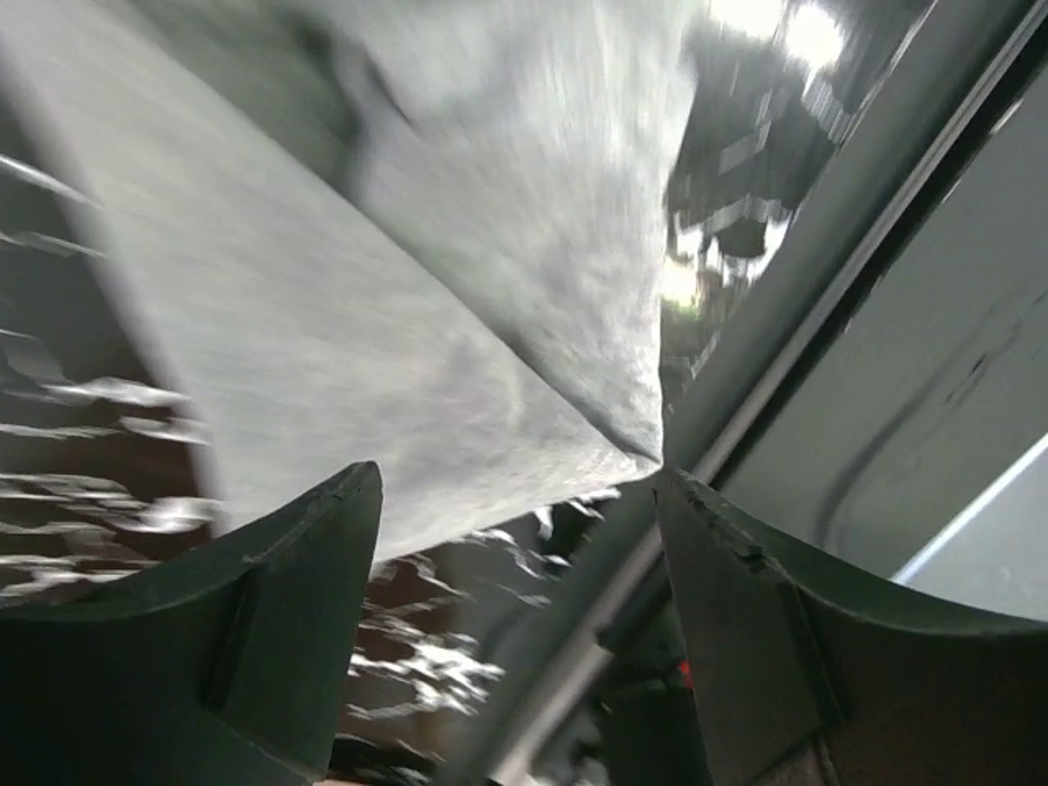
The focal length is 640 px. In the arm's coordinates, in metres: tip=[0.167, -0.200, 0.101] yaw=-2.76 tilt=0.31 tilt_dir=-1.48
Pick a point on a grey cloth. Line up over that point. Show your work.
Grey cloth: at (315, 343)
Spot straight below the gripper: (497, 311)
Gap right in the image ≈ -0.061 m
Gap up in the image ≈ -0.001 m
Image right, in the arm's axes = (cos(yaw), sin(yaw)) = (cos(-2.76), sin(-2.76)) = (-0.928, -0.372)
Image up, in the arm's axes = (-sin(yaw), cos(yaw)) = (0.372, -0.928)
Move = gap right · image right + gap up · image up = -0.061 · (-0.928, -0.372) + (-0.001) · (0.372, -0.928) = (0.056, 0.024) m
New position = tip + move = (0.167, -0.200) + (0.056, 0.024) = (0.223, -0.176) m
Length of the move = √(0.056² + 0.024²) = 0.061 m
Lined up before the move (within 0.02 m)? 0.061 ≥ 0.02, so no
